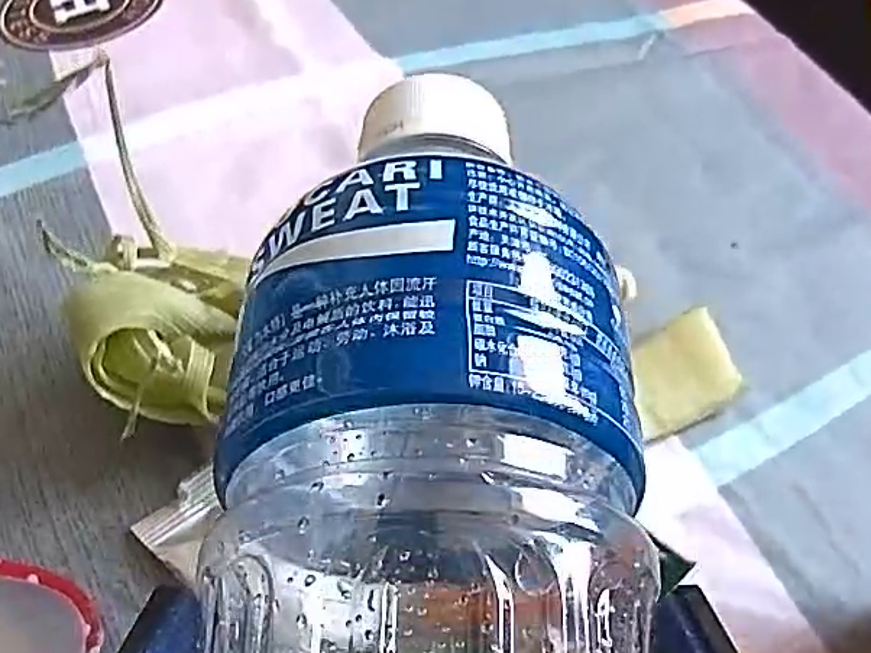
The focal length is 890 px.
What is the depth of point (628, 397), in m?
0.13
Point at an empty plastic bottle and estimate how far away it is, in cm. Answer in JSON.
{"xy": [434, 487], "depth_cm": 11.4}
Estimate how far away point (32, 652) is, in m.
0.20
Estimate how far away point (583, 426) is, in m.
0.12
